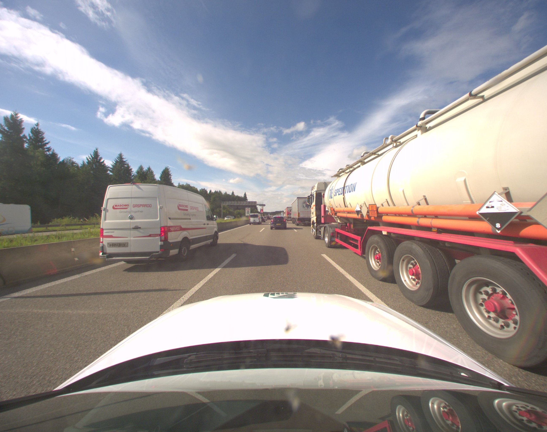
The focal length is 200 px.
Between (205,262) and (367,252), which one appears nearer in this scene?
(367,252)

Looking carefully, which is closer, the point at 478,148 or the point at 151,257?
the point at 478,148

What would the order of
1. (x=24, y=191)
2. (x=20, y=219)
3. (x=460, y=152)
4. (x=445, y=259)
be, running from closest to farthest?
(x=460, y=152) < (x=445, y=259) < (x=20, y=219) < (x=24, y=191)

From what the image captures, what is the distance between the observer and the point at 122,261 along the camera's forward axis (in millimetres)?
5378

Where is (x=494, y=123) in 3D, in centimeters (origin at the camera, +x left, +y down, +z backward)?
(-250, -104, -235)

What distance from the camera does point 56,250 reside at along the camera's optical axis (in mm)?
6194

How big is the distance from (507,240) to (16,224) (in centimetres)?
2420

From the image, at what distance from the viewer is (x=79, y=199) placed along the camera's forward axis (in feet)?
199

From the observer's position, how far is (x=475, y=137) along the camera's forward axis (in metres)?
2.55

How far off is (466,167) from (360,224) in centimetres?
531

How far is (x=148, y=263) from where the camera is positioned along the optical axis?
18.2ft

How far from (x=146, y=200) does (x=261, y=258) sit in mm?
3989

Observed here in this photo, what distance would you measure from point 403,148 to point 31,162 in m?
74.7

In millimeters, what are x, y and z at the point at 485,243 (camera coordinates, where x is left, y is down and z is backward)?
(-2257, 309, -2217)

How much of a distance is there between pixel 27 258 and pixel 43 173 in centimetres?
6996

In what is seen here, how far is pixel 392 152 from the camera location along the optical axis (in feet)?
15.8

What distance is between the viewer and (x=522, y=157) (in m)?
2.03

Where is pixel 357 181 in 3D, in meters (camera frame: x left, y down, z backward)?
(-2.47, -1.01, -6.34)

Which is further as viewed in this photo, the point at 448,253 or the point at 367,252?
the point at 367,252

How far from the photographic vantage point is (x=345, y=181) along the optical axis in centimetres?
765

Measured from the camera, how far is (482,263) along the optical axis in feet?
7.40

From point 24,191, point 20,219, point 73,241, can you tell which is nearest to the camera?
point 73,241

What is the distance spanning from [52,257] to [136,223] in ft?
10.3
